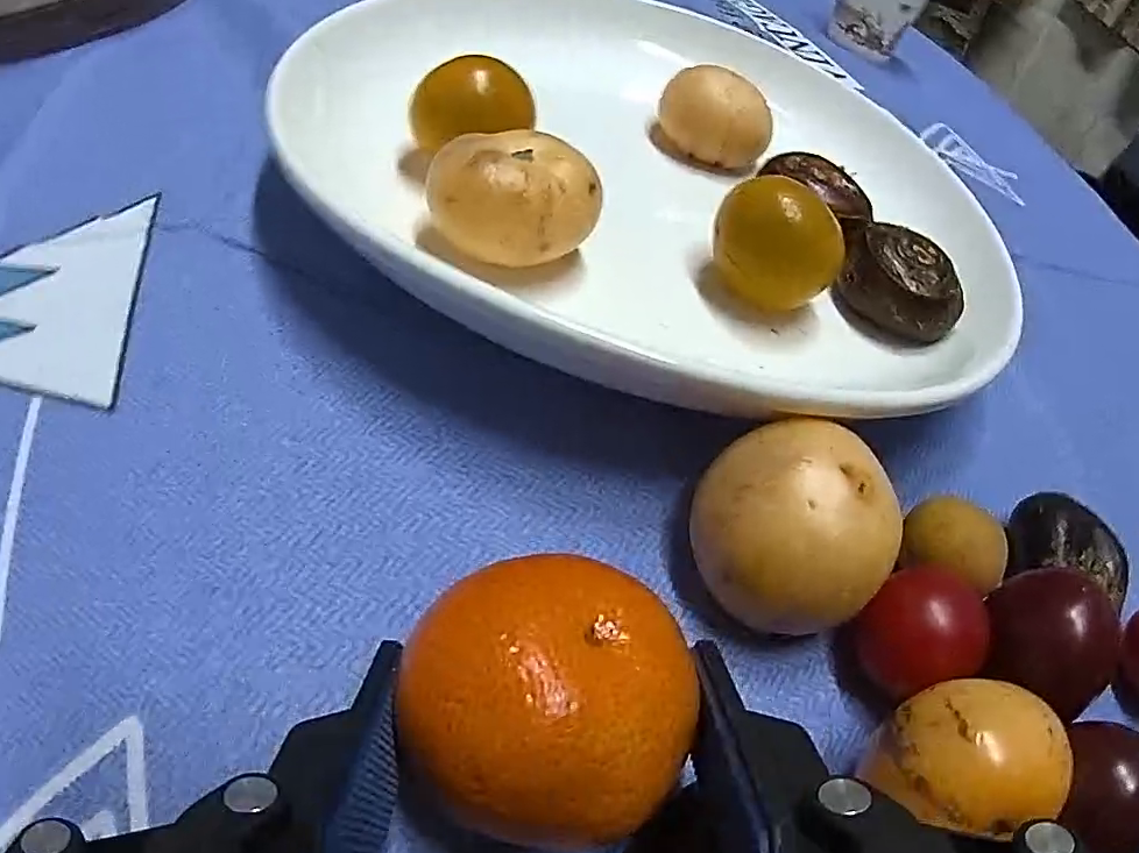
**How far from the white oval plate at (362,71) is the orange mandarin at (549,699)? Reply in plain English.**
It's about 8.8 inches.

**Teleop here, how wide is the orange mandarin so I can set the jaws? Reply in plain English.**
1.7 inches, roughly.

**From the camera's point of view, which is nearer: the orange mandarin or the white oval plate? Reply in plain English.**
Closer: the orange mandarin

